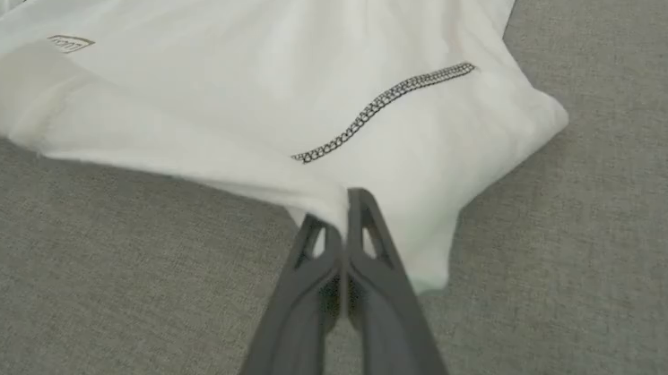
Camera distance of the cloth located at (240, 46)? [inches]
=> 10.0 inches
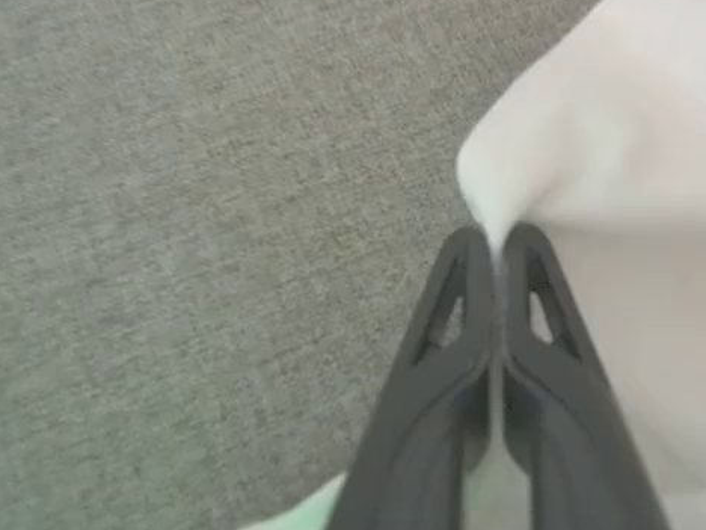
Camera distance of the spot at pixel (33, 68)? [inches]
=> 6.3 inches
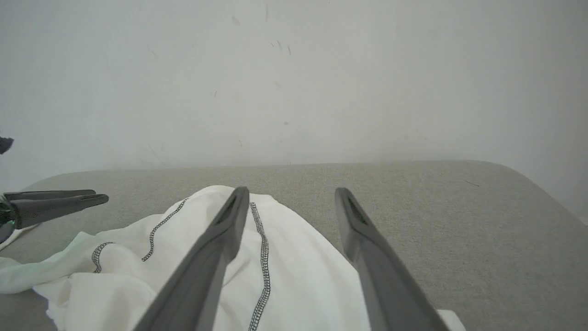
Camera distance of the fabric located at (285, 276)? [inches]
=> 9.2 inches
